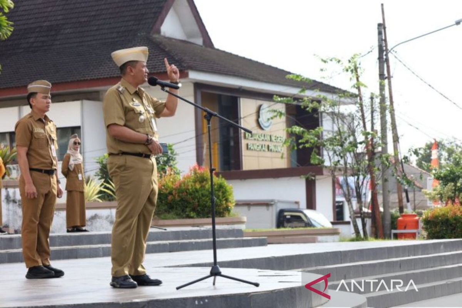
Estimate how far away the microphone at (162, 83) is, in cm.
776.2
